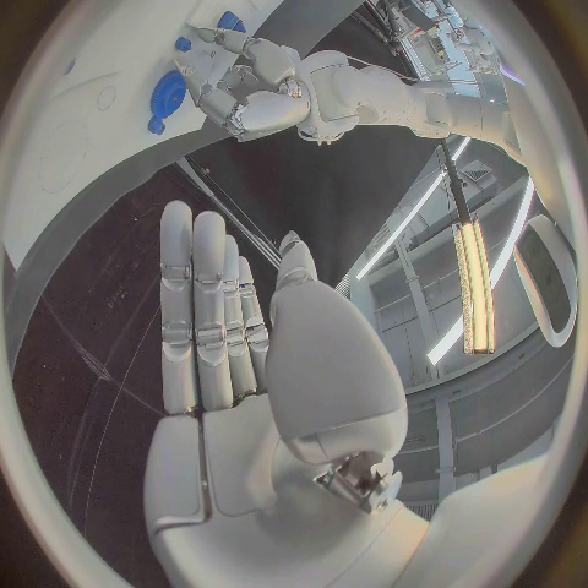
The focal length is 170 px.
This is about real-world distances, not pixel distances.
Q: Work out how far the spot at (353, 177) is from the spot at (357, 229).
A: about 29.8 cm
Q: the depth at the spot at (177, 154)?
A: about 26.0 cm
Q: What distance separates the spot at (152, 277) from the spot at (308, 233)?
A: about 91.2 cm
